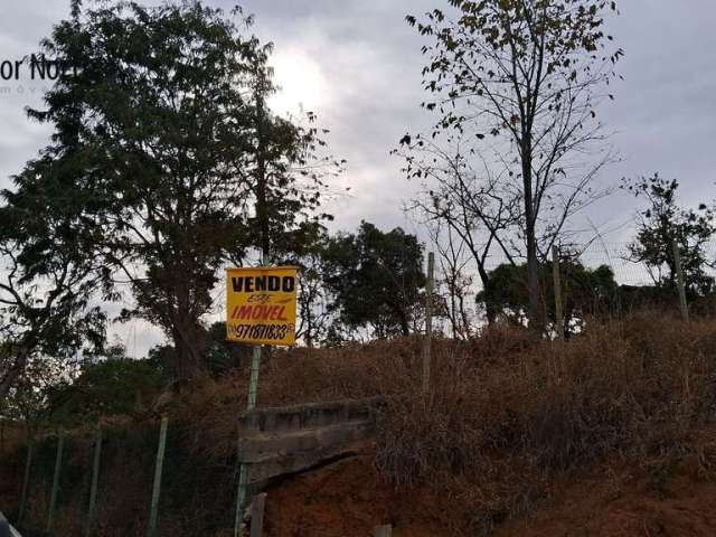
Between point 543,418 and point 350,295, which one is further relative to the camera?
point 350,295

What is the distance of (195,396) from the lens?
1351cm

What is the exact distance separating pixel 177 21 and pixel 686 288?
14.7m

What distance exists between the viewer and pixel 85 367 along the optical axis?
22.3 meters

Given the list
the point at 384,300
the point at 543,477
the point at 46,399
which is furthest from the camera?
the point at 384,300

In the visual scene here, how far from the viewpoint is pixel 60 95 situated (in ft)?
68.2

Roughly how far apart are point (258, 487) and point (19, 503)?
39.7ft

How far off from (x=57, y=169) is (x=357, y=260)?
12.5 metres

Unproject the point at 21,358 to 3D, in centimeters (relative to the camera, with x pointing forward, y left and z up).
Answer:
(2248, 972, -260)

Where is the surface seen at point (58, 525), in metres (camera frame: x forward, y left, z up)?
(13.96, 5.37, -4.61)

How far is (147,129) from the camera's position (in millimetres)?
18406

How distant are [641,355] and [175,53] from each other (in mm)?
15320

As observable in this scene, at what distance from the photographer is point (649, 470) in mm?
7059

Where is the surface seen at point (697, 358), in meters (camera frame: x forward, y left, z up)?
(8.32, -3.63, -0.96)

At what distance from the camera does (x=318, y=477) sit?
889cm

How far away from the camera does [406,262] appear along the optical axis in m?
26.0

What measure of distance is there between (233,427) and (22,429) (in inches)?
517

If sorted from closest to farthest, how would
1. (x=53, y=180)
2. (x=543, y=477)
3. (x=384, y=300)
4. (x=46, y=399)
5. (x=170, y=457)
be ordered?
(x=543, y=477)
(x=170, y=457)
(x=53, y=180)
(x=46, y=399)
(x=384, y=300)

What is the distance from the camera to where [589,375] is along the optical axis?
8398mm

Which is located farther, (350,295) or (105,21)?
(350,295)

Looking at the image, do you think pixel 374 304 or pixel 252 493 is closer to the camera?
pixel 252 493

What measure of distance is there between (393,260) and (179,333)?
409 inches

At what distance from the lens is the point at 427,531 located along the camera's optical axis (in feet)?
26.0
